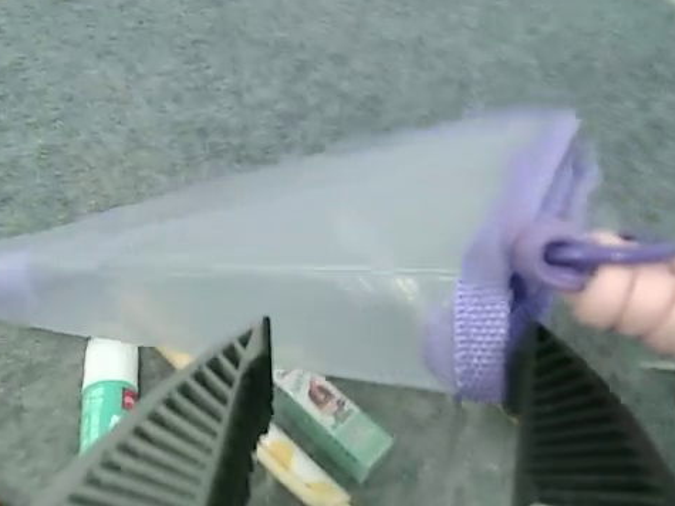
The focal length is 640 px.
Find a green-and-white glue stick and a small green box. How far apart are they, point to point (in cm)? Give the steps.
Green-and-white glue stick: pixel (112, 361), depth ≈ 24.0 cm
Small green box: pixel (311, 402), depth ≈ 24.9 cm
Offset across the image ≈ 7.6 cm
Depth offset = 24.9 - 24.0 = 0.9 cm
Total distance = sqrt(offset across the image^2 + depth offset^2) = sqrt(7.6^2 + 0.9^2) = 7.7 cm
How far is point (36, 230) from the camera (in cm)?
30.1
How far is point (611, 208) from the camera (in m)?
0.391
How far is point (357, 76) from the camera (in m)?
0.445
